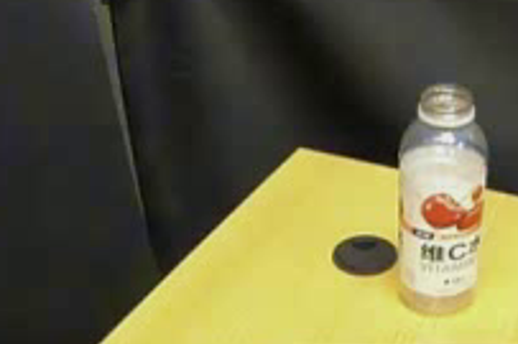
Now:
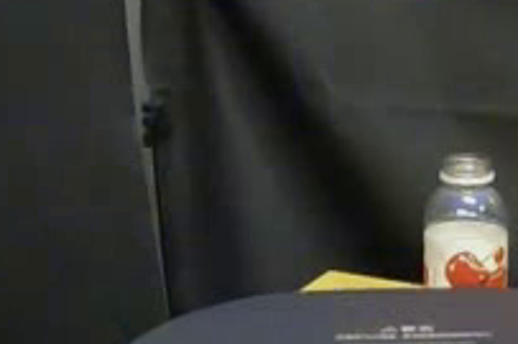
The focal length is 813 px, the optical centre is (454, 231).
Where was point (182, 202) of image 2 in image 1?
[145, 67]
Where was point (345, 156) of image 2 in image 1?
[314, 31]
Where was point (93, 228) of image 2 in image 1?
[53, 111]
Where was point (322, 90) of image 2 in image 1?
out of view
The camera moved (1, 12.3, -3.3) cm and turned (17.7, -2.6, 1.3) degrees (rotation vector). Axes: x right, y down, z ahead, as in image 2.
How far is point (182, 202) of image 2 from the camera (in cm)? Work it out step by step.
In image 1: (145, 67)
Lens distortion: too large to triangulate
Depth ≈ 97.3 cm
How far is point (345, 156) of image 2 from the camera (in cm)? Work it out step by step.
In image 1: (314, 31)
Lens distortion: too large to triangulate
Depth ≈ 87.5 cm
